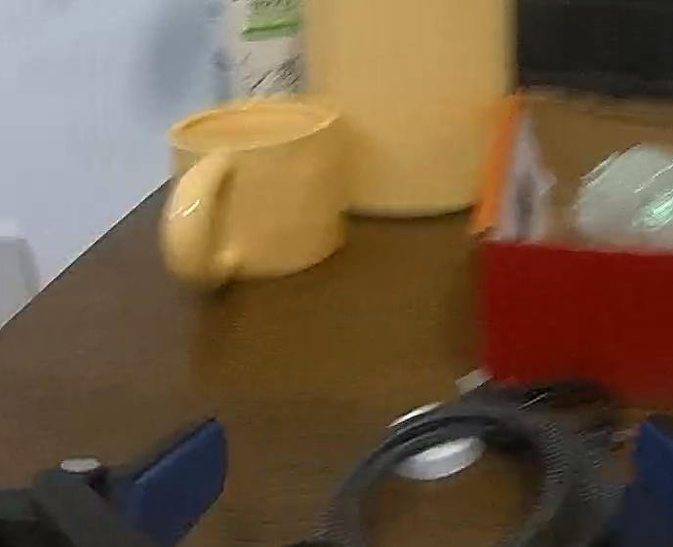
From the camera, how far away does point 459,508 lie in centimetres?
23.2

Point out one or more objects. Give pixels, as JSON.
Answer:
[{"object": "coiled cable", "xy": [468, 502]}]

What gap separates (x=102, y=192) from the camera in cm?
83.2

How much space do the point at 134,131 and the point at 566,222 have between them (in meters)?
0.53

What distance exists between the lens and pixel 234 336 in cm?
34.3

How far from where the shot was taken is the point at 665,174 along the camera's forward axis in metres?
0.34

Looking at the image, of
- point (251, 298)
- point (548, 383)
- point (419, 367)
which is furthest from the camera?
point (251, 298)

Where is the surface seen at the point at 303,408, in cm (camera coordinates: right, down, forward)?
(-1.4, 5.4, 29.1)

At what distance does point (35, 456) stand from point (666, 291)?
0.820 feet

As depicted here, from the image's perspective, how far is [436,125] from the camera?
0.43m

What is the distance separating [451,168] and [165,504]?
349 millimetres

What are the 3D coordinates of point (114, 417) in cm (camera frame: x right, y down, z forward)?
(-9.4, 6.0, 29.3)

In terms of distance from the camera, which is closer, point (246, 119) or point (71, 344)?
point (71, 344)

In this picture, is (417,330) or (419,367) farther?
(417,330)

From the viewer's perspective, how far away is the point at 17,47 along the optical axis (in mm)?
778

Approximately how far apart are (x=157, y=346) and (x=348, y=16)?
219mm

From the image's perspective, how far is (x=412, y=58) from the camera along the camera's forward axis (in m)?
0.41

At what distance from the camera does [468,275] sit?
379 millimetres
